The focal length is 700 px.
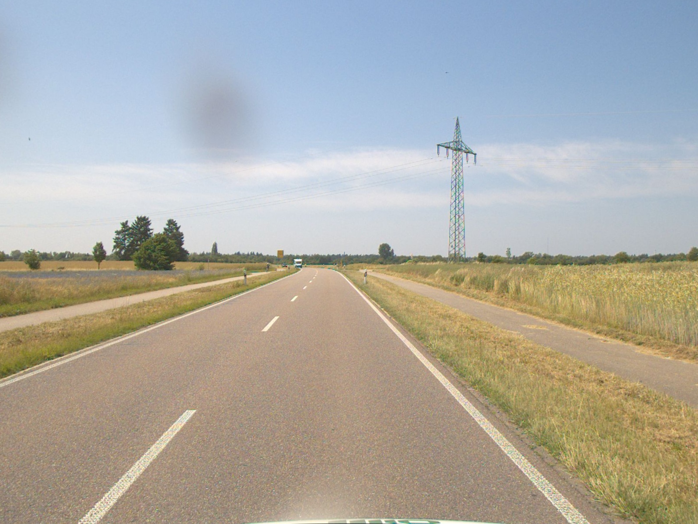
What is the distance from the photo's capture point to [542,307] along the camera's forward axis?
26.5 m

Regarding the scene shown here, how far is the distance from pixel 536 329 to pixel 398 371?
10.9 metres

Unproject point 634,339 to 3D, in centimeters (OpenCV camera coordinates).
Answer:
(683, 176, 1693)

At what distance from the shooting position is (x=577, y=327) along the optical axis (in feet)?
66.8

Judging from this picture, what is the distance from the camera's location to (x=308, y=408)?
7462 millimetres

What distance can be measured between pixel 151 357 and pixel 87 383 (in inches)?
96.3

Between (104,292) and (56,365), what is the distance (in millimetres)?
26855

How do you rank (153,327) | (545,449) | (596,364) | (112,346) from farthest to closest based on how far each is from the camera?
(153,327)
(112,346)
(596,364)
(545,449)

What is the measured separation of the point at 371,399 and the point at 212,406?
1.77 metres

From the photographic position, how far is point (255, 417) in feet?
22.8

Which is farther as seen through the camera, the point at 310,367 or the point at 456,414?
the point at 310,367

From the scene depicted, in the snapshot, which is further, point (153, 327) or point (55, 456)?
point (153, 327)

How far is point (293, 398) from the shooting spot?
7.99 metres

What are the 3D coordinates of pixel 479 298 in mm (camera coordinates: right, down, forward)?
(6164, 1668, 33320)

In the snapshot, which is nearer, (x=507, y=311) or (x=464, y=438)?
(x=464, y=438)

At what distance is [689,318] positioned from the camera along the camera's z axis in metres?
16.6

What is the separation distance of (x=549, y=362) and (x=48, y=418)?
8200 millimetres

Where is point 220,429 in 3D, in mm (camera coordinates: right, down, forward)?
(-1175, 1462, 6458)

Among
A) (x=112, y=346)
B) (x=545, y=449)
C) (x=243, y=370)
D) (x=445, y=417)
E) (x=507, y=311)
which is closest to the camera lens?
(x=545, y=449)

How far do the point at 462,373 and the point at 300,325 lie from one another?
786 centimetres

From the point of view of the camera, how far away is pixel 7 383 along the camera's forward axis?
911 centimetres

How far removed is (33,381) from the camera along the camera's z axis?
30.4 ft

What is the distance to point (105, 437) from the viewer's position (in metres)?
6.10
